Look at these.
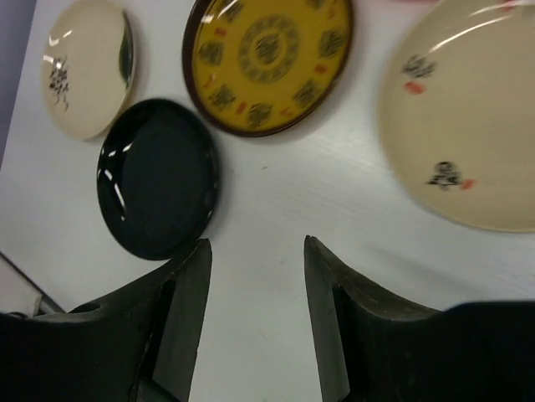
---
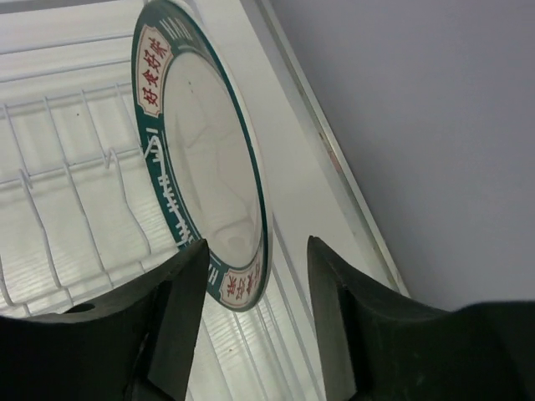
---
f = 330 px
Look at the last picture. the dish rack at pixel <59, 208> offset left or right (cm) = 17.9 to the left
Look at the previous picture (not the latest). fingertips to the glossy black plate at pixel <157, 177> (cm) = 20.7
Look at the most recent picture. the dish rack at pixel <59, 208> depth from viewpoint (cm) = 28.9
